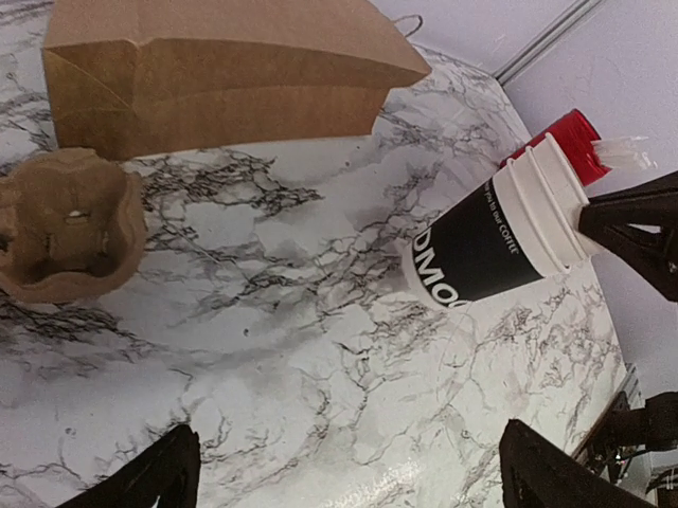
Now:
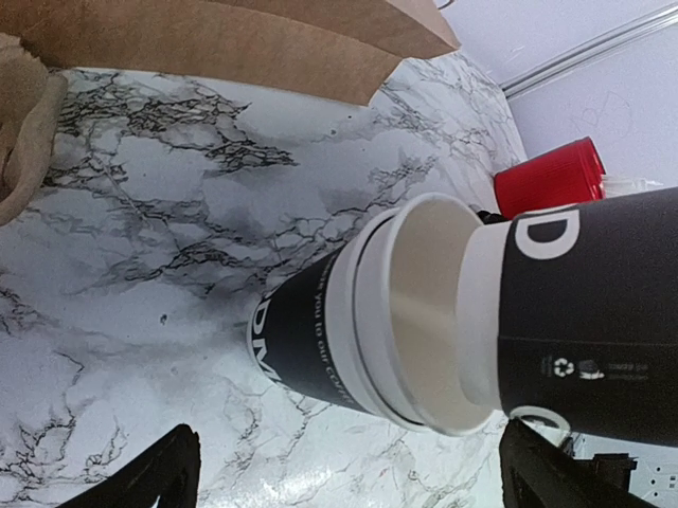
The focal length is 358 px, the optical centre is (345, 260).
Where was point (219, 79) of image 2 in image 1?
[247, 143]
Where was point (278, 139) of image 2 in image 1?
[304, 180]
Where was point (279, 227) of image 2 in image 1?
[319, 249]
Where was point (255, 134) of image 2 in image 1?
[286, 181]
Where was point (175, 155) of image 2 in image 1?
[229, 210]
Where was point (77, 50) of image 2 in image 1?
[134, 145]
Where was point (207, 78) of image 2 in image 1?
[237, 145]
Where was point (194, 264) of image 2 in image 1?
[261, 288]
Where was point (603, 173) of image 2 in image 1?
[597, 138]
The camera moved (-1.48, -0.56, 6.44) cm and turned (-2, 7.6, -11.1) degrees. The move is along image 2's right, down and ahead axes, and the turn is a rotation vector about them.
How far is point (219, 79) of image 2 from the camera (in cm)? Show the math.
In image 1: (247, 143)
Lens distortion: too large to triangulate
Depth by eye ≈ 22.5 cm
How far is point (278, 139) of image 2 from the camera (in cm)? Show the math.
In image 1: (304, 180)
Lens distortion: too large to triangulate
Depth by eye ≈ 24.8 cm
